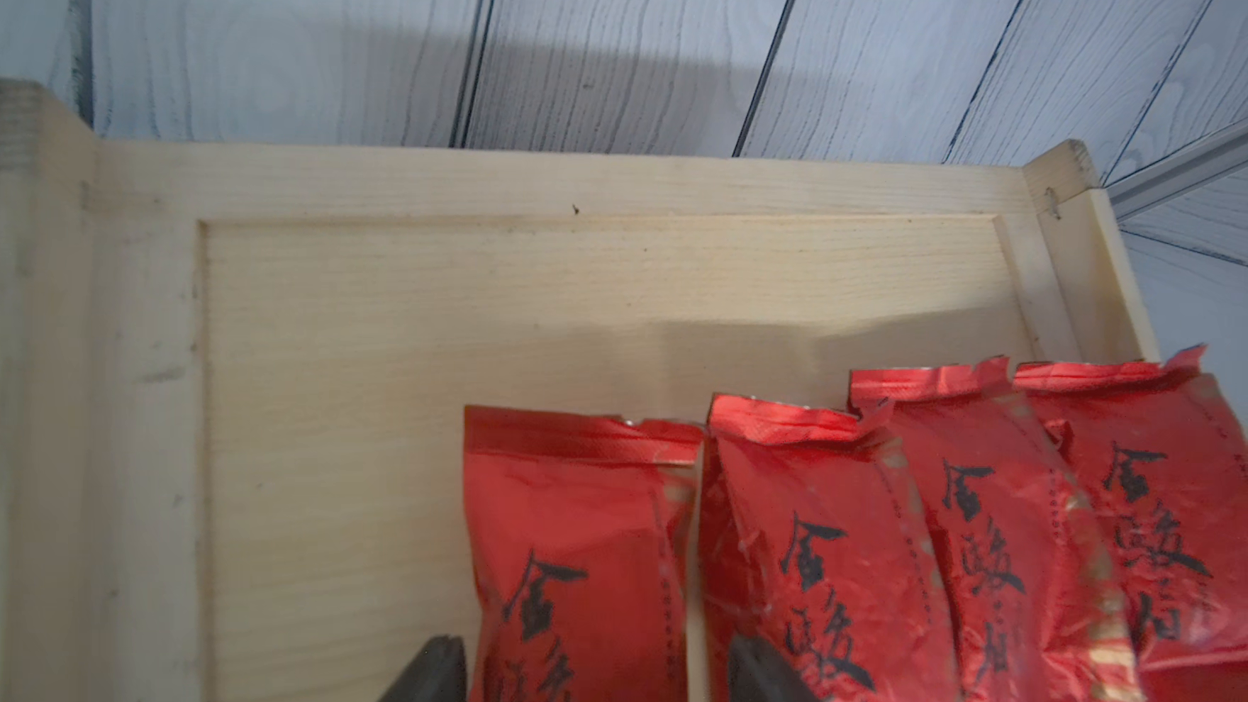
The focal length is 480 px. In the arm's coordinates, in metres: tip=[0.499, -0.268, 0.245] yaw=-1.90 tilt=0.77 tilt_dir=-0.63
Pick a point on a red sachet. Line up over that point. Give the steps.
Red sachet: at (1141, 421)
Going straight down, the gripper lands at: (584, 650)
Offset right in the image ≈ 0.163 m
Offset up in the image ≈ 0.049 m
Image right, in the arm's axes = (cos(yaw), sin(yaw)) = (cos(-1.90), sin(-1.90)) = (-0.323, -0.946)
Image up, in the arm's axes = (-sin(yaw), cos(yaw)) = (0.946, -0.323)
Move = offset right × image right + offset up × image up = 0.163 × (-0.323, -0.946) + 0.049 × (0.946, -0.323) = (-0.006, -0.170) m
Target = tip + move = (0.499, -0.268) + (-0.006, -0.170) = (0.493, -0.438) m
Length of the move = √((-0.006)² + (-0.170)²) = 0.170 m
Lined up to begin with (within 0.02 m)? 0.170 ≥ 0.02, so no
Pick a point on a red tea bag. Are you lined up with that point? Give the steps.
Red tea bag: at (820, 575)
Going straight down, the gripper lands at: (584, 650)
Offset right in the image ≈ 0.051 m
Offset up in the image ≈ 0.013 m
Image right, in the arm's axes = (cos(yaw), sin(yaw)) = (cos(-1.90), sin(-1.90)) = (-0.323, -0.946)
Image up, in the arm's axes = (-sin(yaw), cos(yaw)) = (0.946, -0.323)
Move = offset right × image right + offset up × image up = 0.051 × (-0.323, -0.946) + 0.013 × (0.946, -0.323) = (-0.004, -0.052) m
Target = tip + move = (0.499, -0.268) + (-0.004, -0.052) = (0.495, -0.320) m
Length of the move = √((-0.004)² + (-0.052)²) = 0.052 m
Lined up (within 0.02 m)? 0.052 ≥ 0.02, so no
